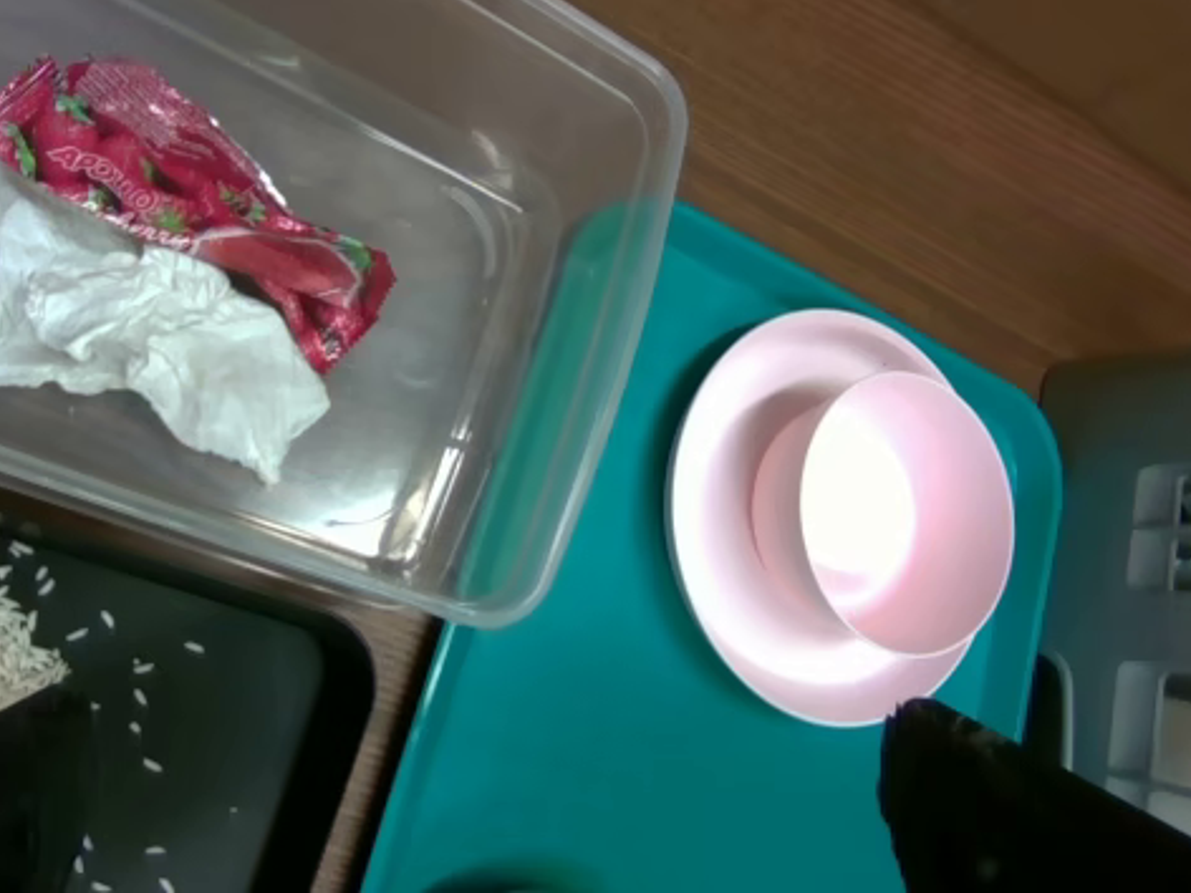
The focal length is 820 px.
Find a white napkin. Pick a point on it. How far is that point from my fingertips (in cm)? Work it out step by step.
Where the fingertips would meet: pixel (485, 731), depth ≈ 9.5 cm
White napkin: pixel (114, 314), depth ≈ 25.6 cm
Ahead = object depth - fingertip depth = 25.6 - 9.5 = 16.1 cm
Right of the fingertips ≈ -11.8 cm
Down from the fingertips ≈ -7.4 cm
Straight-line distance = sqrt(ahead^2 + right^2 + down^2) = sqrt(16.1^2 + (-11.8)^2 + (-7.4)^2) = 21.3 cm
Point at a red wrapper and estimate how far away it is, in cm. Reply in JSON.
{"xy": [84, 124], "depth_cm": 24.9}
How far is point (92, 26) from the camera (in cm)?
29.7
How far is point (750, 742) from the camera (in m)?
0.364
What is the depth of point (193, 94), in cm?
30.6
